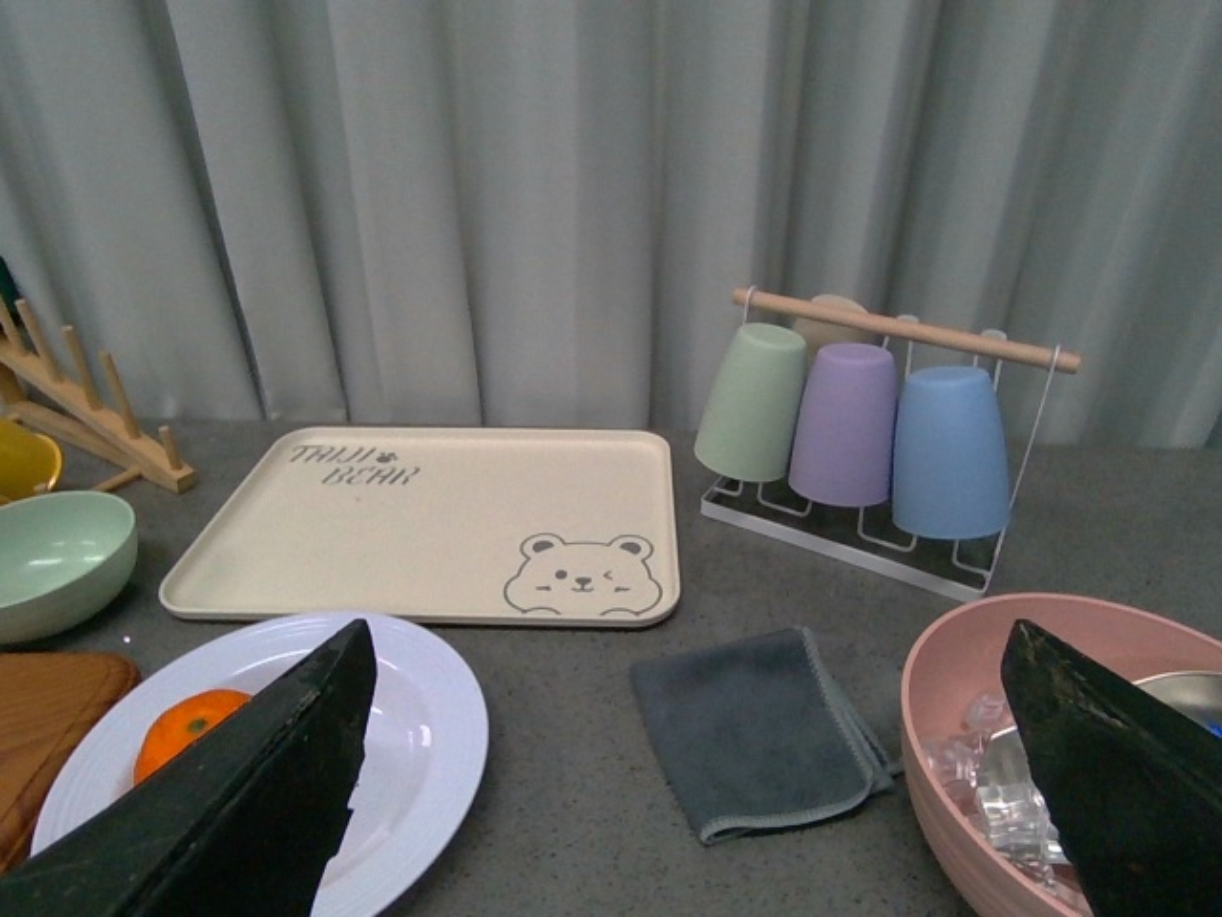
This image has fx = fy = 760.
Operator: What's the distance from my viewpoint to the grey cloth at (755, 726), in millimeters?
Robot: 454
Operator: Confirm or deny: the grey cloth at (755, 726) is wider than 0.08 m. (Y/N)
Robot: Y
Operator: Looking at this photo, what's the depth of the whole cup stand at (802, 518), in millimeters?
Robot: 646
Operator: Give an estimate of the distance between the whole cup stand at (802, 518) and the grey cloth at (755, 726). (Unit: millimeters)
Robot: 235
